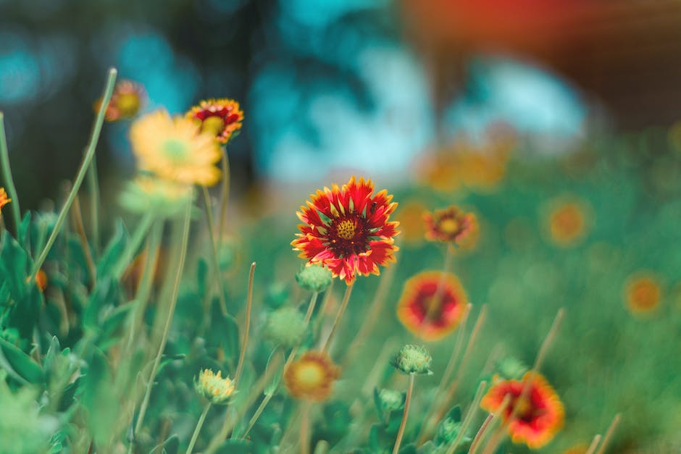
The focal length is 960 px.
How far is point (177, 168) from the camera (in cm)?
50.3
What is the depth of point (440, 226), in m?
0.676
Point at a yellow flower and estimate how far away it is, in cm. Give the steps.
Position in the image: (175, 149)
Opposite edges: (132, 126), (219, 173)
Size in the image = √((219 − 132)² + (173 − 126)²) = 99 px
Actual size ≈ 5.3 cm
Depth = focal length × actual size / size in the image = 960 × 5.3 / 99 = 51.4 cm
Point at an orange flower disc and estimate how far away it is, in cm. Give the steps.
Position in the image: (348, 230)
Opposite edges: (291, 242), (398, 223)
Size in the image = √((398 − 291)² + (242 − 223)²) = 109 px
Actual size ≈ 6.2 cm
Depth = focal length × actual size / size in the image = 960 × 6.2 / 109 = 54.6 cm
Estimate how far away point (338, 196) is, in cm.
54.9
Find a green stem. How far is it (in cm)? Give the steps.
Position in the image: (167, 319)
Opposite edges: (139, 430), (189, 202)
Size in the image = √((189 − 139)² + (430 − 202)²) = 233 px
Actual size ≈ 13.2 cm
Depth = focal length × actual size / size in the image = 960 × 13.2 / 233 = 54.4 cm
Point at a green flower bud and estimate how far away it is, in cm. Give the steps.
Position in the image: (413, 360)
Opposite edges: (395, 358), (432, 362)
Size in the image = √((432 − 395)² + (362 − 358)²) = 37 px
Actual size ≈ 2.1 cm
Depth = focal length × actual size / size in the image = 960 × 2.1 / 37 = 54.5 cm
